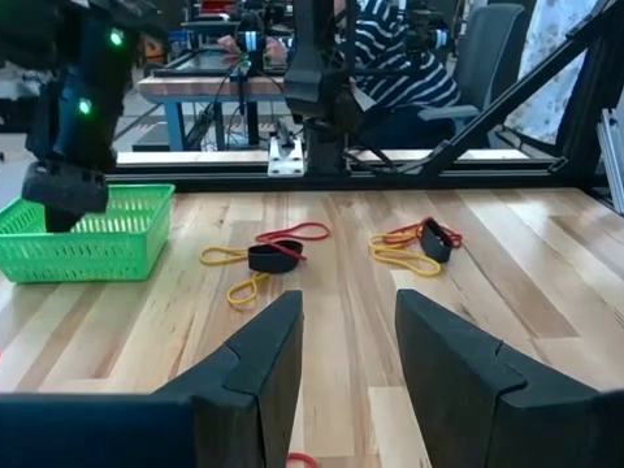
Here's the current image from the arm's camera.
Operator: Under 400 millimeters from the camera, the point at (x=606, y=100)? Answer in JSON.
Robot: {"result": false}
Operator: Along the viewing direction, how far away is the point at (x=90, y=90), in mm? No need to be exact. Answer in JSON.
Robot: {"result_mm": 319}
Operator: please estimate depth for the point at (x=313, y=206)
Use mm. No need to be exact. Answer in JSON.
Robot: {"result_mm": 543}
Operator: Let me know the depth of the point at (x=98, y=350). Use mm. No need to be exact. Answer in JSON.
Robot: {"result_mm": 314}
Operator: What's the distance to the point at (x=453, y=303) from the camera position, in mm? No need to be exact. Answer in JSON.
Robot: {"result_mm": 364}
Operator: Give me the range from the camera to the point at (x=328, y=143). Use mm. No need to be exact. Answer in JSON.
Robot: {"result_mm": 565}
Operator: Give an estimate of the distance between the point at (x=313, y=206) and the point at (x=606, y=100). Use mm. No need to be exact. Answer in JSON.
Robot: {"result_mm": 407}
Operator: what depth is the point at (x=566, y=219) at
Use mm. No need to be exact. Answer in JSON.
Robot: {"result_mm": 510}
